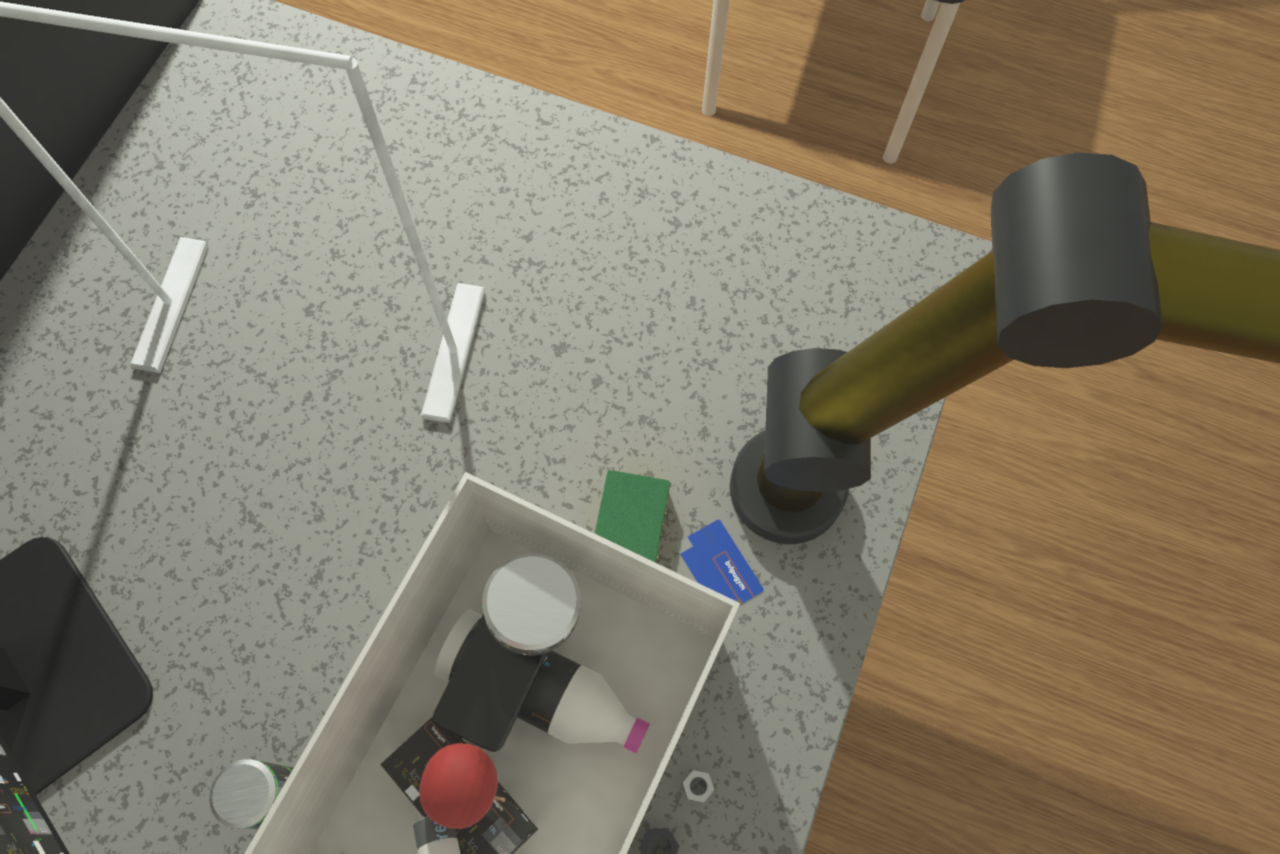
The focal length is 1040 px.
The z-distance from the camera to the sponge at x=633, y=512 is 1029 millimetres.
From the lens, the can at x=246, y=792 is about 836 millimetres away.
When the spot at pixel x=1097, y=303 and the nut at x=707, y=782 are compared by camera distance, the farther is the nut at x=707, y=782.
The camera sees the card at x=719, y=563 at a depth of 1045 millimetres.
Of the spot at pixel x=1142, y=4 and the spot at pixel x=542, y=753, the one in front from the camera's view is the spot at pixel x=542, y=753.
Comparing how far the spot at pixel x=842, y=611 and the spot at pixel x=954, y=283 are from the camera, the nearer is the spot at pixel x=954, y=283.
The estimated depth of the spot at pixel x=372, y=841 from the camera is 945 millimetres.
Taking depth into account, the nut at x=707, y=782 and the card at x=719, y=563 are 210 millimetres apart.
